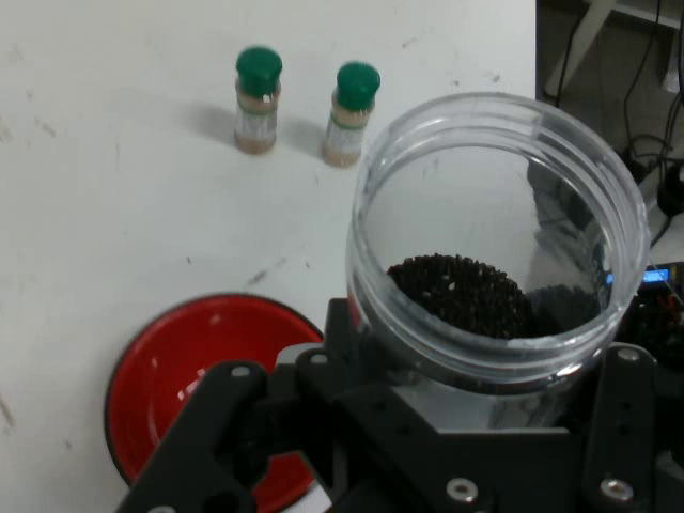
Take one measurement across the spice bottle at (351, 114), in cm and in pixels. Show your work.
True span ≈ 3.2 cm
Endpoints: (331, 109), (367, 119)
Span in pixels = √((367 − 331)² + (119 − 109)²) = 37 px
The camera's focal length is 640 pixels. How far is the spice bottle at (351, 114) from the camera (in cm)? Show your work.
Depth = focal length × true span / span in pixels = 640 × 3.2 / 37 = 55.4 cm
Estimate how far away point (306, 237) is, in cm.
55.8
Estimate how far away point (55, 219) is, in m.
0.530
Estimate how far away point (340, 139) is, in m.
0.565
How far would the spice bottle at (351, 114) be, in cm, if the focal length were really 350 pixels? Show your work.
Depth = focal length × true span / span in pixels = 350 × 3.2 / 37 = 30.3 cm
